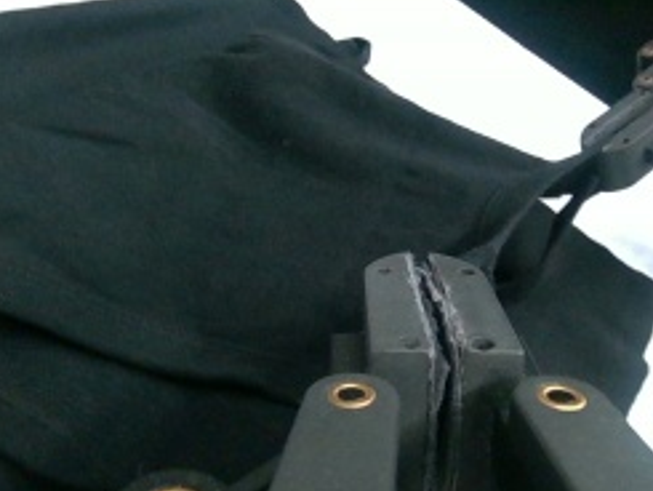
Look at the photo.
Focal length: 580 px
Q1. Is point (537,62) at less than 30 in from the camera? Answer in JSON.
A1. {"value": true}

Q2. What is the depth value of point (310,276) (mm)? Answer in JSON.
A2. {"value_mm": 229}

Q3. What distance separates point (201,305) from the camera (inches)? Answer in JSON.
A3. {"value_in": 8.0}

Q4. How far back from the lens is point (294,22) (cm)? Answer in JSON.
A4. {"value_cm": 36.1}

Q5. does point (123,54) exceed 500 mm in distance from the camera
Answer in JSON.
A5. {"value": false}

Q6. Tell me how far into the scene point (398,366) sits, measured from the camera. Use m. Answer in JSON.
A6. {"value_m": 0.080}

